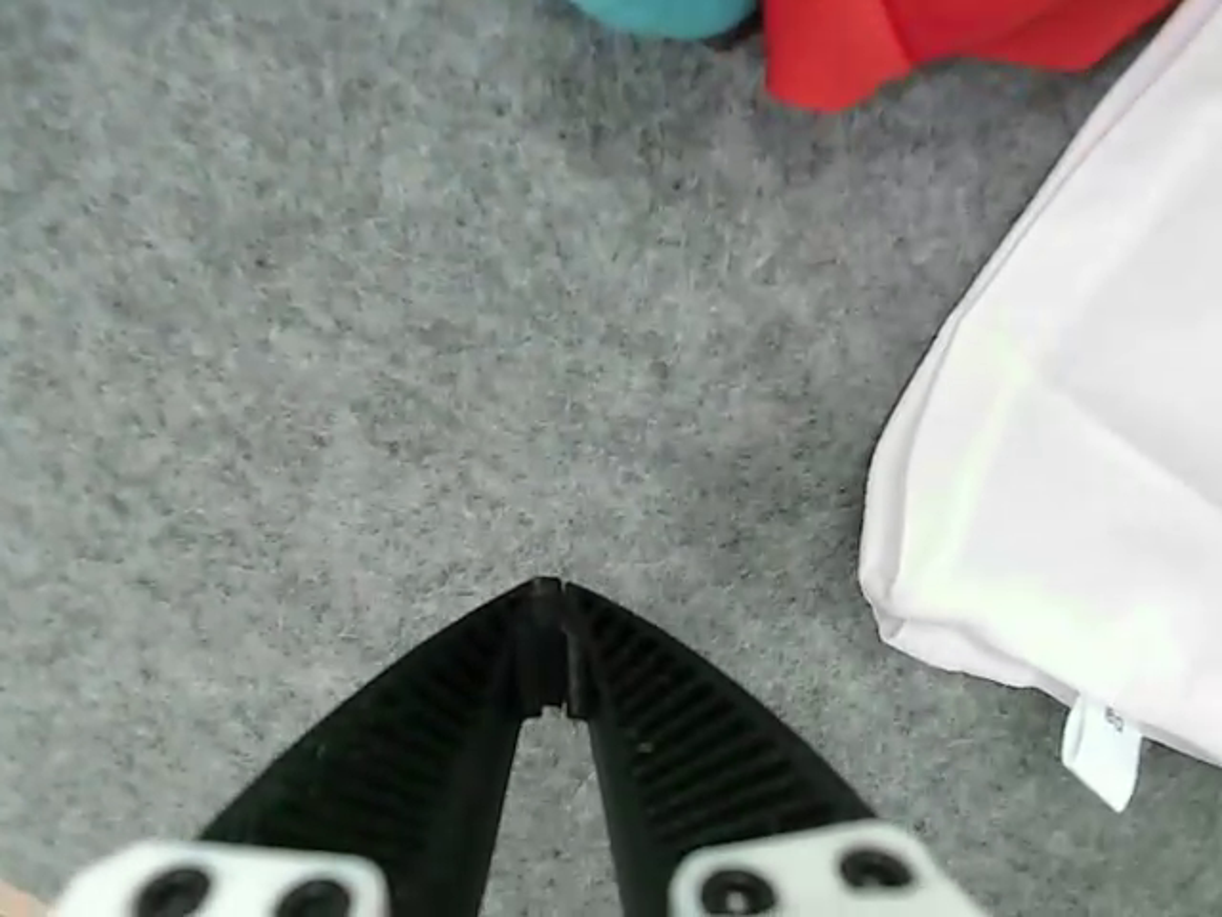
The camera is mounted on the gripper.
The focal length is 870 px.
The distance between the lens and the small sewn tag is 15.5 centimeters.
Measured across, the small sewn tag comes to 1.7 centimeters.
